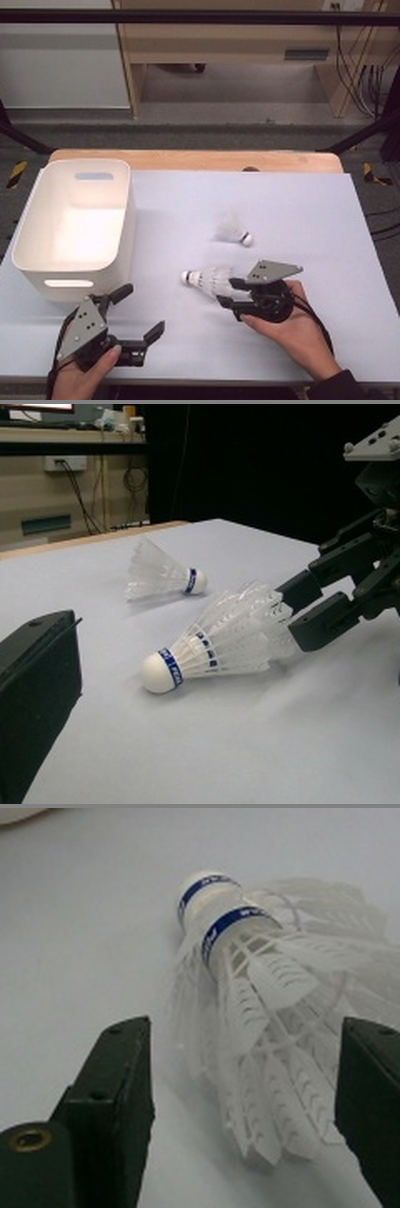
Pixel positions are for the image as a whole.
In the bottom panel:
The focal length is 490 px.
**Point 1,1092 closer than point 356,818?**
Yep.

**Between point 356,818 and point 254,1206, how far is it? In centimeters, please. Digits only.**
18.5

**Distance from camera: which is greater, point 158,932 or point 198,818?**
point 198,818

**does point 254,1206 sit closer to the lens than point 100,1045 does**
Nope.

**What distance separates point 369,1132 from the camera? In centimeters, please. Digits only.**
8.4

